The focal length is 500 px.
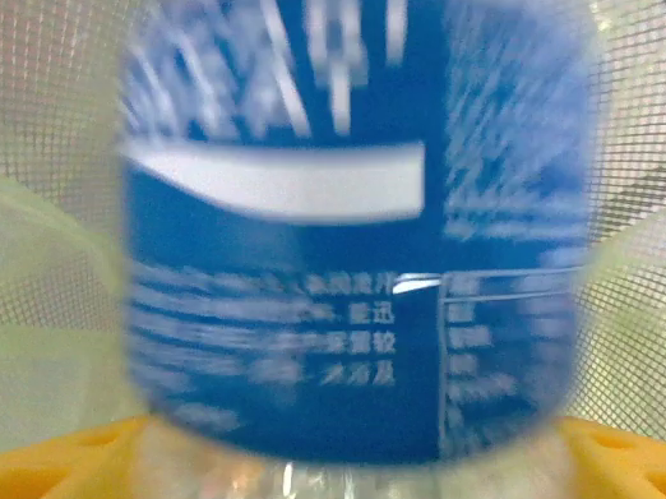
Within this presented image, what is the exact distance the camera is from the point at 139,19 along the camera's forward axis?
153 mm

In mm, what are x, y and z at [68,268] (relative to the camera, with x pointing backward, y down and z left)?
(-188, 7, 99)

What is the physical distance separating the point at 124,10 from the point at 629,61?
15.5cm

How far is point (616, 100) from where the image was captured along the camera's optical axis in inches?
6.36

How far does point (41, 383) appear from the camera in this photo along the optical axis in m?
0.19

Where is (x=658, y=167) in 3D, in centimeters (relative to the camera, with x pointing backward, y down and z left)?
(-16.1, -2.7, -10.8)

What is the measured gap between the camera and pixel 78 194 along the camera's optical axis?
6.93 inches

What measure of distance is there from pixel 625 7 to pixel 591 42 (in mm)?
14

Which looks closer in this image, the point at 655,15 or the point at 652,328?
the point at 655,15

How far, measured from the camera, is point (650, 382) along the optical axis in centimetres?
18.1

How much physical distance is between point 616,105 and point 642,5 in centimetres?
3.1

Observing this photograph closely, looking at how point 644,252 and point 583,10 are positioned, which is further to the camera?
point 644,252

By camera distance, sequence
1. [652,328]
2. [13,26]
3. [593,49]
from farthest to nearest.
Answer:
[652,328] > [593,49] > [13,26]

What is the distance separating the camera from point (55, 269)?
0.595 feet

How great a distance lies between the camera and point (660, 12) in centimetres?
14.0

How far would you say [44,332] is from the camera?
0.614 ft

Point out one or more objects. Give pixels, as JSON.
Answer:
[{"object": "blue-labelled bottle", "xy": [347, 266]}]

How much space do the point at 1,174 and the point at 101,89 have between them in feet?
0.13
